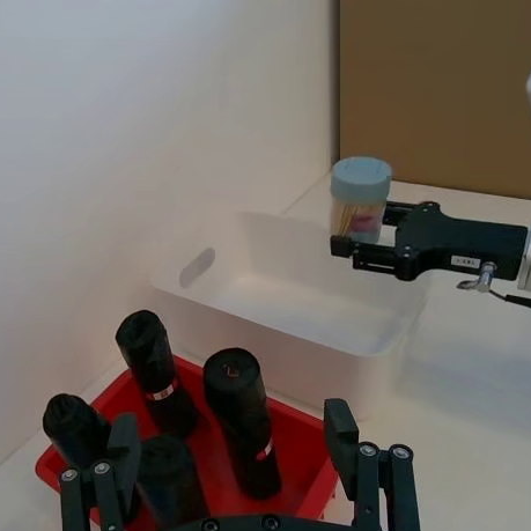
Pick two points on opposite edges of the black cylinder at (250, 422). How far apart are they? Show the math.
Real size ≈ 4.2 cm
Opposite edges: (222, 429), (270, 418)
Size in the image = √((270 − 222)² + (429 − 418)²) = 49 px
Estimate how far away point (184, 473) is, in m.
0.30
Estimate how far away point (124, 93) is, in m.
0.52
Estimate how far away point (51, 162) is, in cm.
46.8
